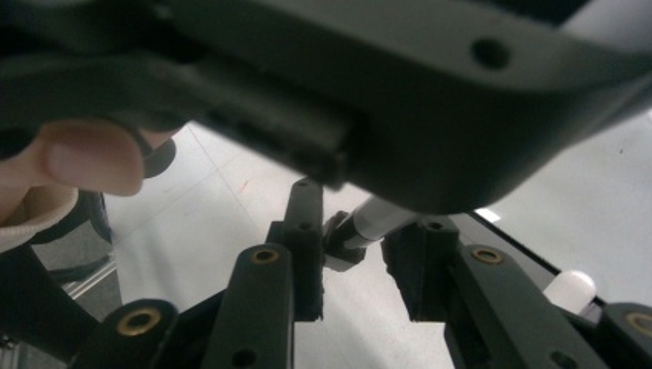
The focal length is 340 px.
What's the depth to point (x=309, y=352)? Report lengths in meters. approximately 0.176 meters
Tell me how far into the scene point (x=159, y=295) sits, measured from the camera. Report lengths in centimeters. approximately 23.1 centimeters
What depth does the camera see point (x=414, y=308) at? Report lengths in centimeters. approximately 9.5 centimeters
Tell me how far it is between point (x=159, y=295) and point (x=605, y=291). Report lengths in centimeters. approximately 24.7 centimeters
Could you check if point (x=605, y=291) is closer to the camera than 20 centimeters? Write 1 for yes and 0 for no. 1
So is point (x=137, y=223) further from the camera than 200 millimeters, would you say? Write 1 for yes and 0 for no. 1
